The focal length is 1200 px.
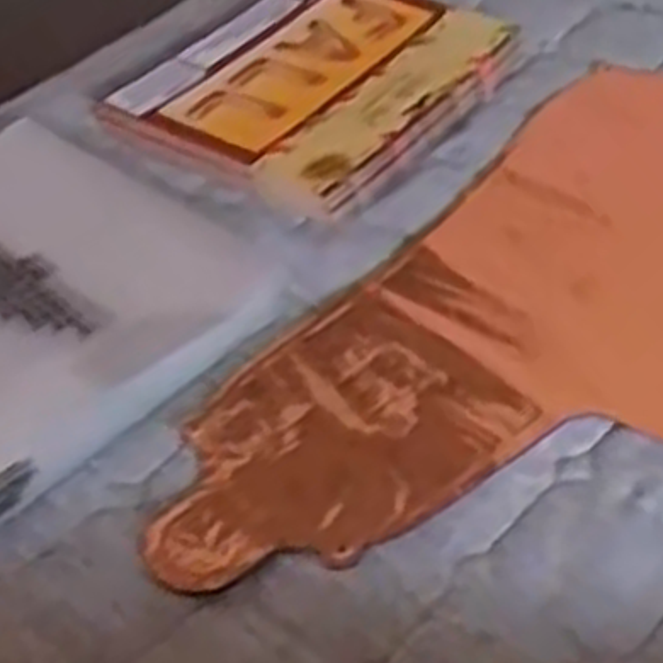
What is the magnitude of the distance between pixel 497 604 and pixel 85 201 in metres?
0.29

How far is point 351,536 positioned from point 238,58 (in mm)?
329

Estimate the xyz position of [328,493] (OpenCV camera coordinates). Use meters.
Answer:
(-0.001, 0.064, 0.485)

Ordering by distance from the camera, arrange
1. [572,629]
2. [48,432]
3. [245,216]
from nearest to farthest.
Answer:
[572,629] < [48,432] < [245,216]

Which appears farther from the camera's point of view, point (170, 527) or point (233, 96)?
point (233, 96)

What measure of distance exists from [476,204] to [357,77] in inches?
4.47

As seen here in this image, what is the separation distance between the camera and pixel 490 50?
692 millimetres

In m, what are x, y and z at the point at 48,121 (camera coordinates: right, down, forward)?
(-0.154, -0.115, 0.655)

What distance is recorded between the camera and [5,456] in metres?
0.50

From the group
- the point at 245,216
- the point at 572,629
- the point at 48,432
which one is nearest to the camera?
the point at 572,629

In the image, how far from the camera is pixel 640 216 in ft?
2.13

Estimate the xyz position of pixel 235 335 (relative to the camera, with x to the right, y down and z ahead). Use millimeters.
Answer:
(-43, 1, 542)

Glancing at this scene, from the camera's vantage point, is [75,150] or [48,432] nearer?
[48,432]

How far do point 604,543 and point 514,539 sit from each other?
0.112 feet

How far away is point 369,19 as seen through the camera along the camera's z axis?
720 millimetres

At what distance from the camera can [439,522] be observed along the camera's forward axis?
478 millimetres

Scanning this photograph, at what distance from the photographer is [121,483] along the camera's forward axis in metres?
0.51

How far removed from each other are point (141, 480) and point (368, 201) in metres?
0.20

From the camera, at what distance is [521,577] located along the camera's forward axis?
461 millimetres

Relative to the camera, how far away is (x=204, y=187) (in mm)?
628

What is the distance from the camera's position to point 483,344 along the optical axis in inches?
22.93

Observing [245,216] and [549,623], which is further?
[245,216]
